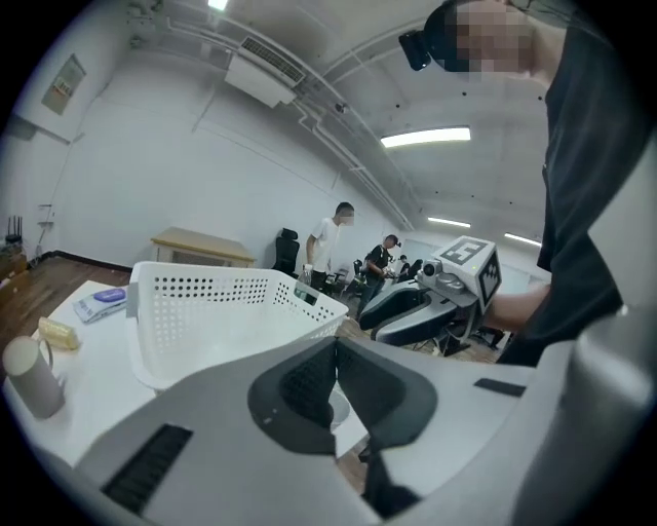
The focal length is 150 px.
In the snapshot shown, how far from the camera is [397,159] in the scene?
3249 millimetres

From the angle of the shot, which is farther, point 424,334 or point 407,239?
point 407,239

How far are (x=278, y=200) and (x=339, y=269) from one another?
7.255 ft

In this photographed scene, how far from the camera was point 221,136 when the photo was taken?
1.548 m

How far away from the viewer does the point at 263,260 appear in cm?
257.0

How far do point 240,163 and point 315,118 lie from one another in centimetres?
131.0

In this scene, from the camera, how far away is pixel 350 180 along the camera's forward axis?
11.153 feet

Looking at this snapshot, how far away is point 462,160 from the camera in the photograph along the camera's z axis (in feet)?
7.533

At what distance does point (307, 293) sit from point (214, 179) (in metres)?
2.404

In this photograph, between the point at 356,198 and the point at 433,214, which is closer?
the point at 356,198

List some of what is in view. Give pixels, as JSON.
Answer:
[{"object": "mug", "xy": [32, 376]}]

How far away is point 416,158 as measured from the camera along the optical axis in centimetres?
293.9

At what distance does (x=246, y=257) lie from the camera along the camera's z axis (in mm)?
1460

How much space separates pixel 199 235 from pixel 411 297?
7.551 ft

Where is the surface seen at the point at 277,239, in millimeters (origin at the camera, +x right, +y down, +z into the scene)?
(-865, -352, 2391)

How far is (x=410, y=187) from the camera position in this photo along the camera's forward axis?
3177 millimetres

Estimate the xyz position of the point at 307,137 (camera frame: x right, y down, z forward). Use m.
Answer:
(-0.451, -2.317, 2.405)

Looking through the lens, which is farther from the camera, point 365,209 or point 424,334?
point 365,209
